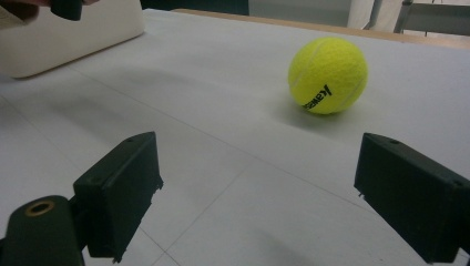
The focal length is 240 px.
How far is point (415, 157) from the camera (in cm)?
7.3
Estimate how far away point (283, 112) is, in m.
0.236
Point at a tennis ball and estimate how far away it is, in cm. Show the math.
Location: (327, 78)
Opposite edges: (288, 75), (367, 75)
Size in the image = 367 - 288 = 79 px
True size ~ 6.2 cm
Distance = focal length * true size / size in the image = 240 * 6.2 / 79 = 18.8 cm
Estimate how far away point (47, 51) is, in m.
0.345
